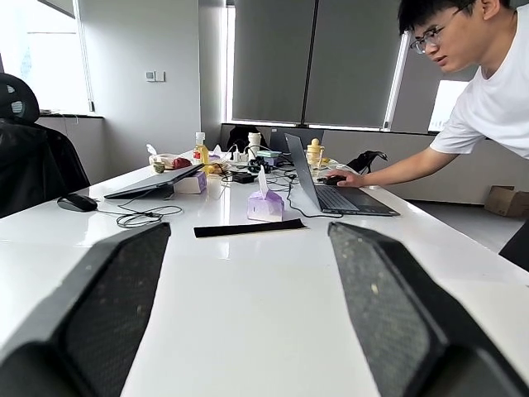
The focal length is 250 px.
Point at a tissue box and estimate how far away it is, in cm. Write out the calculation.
Pixel: (192, 185)
Opposite edges: (177, 193), (206, 179)
Span in the image = √((206 - 177)² + (193 - 179)²) = 32 px
Real span ≈ 11.6 cm
Distance from the camera = focal length × real span / span in the image = 250 × 11.6 / 32 = 90.6 cm
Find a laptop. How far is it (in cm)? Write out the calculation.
Pixel: (164, 179)
Opposite edges: (105, 197), (199, 169)
Span in the image = √((199 - 105)² + (197 - 169)²) = 98 px
Real span ≈ 31.7 cm
Distance from the camera = focal length × real span / span in the image = 250 × 31.7 / 98 = 80.9 cm
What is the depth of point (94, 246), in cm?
7.3
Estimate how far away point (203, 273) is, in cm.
43.3
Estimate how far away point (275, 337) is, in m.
0.314
